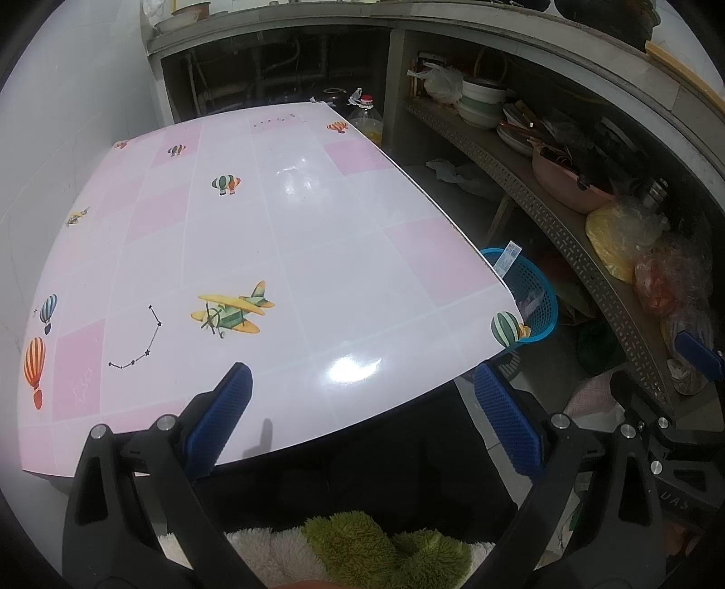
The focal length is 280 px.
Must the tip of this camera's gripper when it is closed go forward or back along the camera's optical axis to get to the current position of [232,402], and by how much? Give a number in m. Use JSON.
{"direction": "back", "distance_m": 0.044}

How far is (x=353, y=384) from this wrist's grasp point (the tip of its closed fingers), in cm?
5.1

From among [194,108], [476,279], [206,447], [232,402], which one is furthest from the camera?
[194,108]

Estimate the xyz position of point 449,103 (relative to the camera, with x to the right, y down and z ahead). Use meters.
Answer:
(0.321, -0.699, 0.847)

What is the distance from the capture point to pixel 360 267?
0.231 meters

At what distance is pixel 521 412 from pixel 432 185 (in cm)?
119.5

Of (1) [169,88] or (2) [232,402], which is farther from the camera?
(1) [169,88]

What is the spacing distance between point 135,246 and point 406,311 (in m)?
0.301

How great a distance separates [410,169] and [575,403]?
1146 millimetres

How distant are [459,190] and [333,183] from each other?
987 mm

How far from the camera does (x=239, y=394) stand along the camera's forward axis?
0.305 ft

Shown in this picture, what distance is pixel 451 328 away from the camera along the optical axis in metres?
0.201

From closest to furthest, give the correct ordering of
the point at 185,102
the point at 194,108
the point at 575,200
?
1. the point at 575,200
2. the point at 185,102
3. the point at 194,108

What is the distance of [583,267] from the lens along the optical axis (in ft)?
1.483

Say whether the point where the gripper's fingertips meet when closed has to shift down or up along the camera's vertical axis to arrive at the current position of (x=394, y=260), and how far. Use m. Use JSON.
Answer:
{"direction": "up", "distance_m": 0.059}

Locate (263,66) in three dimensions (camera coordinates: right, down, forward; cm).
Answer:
(-51.3, -114.0, 101.8)

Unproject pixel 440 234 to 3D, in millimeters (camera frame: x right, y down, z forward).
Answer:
(74, -53, 262)

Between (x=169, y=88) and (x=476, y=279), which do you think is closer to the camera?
(x=476, y=279)

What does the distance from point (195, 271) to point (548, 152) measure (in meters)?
0.627

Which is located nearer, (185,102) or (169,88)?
(169,88)

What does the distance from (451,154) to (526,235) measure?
25.73 inches

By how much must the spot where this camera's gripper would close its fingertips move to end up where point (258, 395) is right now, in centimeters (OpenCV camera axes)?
(-6.9, 3.5, 3.3)

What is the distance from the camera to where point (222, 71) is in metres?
1.056

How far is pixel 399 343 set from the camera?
0.632ft

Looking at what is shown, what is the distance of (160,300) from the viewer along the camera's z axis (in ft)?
0.655

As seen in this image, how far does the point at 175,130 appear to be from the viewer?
43.5 cm

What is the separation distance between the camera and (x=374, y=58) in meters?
1.170
